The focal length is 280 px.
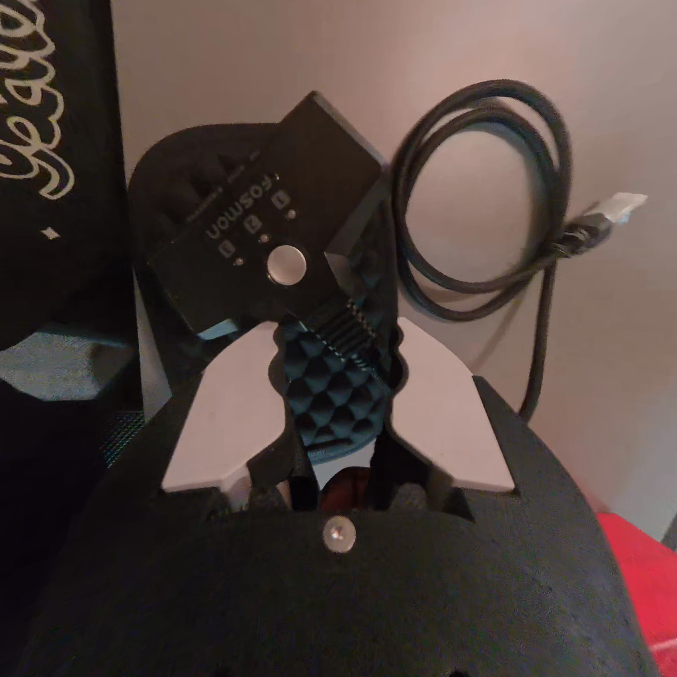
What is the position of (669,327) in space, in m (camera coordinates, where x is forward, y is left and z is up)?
(0.245, -0.285, 0.010)

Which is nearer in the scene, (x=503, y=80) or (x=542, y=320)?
(x=503, y=80)

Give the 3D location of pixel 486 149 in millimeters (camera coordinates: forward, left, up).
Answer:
(162, -85, 108)

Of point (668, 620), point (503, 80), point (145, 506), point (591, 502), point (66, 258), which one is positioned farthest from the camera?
point (591, 502)

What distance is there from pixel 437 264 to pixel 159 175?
0.15 meters

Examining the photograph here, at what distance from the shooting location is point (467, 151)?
160mm

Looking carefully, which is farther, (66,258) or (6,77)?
(66,258)

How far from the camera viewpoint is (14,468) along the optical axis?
6.11 inches

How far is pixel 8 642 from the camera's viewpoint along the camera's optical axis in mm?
137

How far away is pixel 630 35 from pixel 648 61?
2.1 cm

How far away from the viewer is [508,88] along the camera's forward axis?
0.15 metres

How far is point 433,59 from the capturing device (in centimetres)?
14.2

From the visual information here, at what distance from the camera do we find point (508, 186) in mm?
172

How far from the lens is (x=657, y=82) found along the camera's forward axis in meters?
0.17

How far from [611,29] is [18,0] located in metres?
0.28

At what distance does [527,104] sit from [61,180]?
0.25m

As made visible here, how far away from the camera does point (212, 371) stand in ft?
0.30

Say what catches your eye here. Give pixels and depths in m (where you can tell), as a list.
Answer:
- silver button (286, 264): 0.108 m
- coiled black cable (476, 190)
- pale table (549, 73): 0.158 m
- dark textured holder (330, 399): 0.162 m
- black HDMI switch (256, 205): 0.104 m
- capped plug (601, 219): 0.174 m
